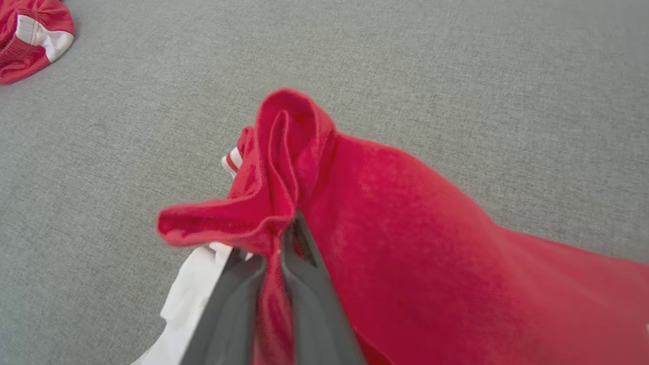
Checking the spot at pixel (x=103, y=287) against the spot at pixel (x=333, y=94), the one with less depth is the spot at pixel (x=103, y=287).
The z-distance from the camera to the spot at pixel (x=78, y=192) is 221 millimetres.
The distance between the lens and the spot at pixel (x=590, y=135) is 200 millimetres.
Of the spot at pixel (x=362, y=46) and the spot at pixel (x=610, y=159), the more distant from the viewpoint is the spot at pixel (x=362, y=46).
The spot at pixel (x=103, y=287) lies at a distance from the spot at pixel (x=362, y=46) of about 245 millimetres.
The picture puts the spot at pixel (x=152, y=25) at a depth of 315 millimetres.
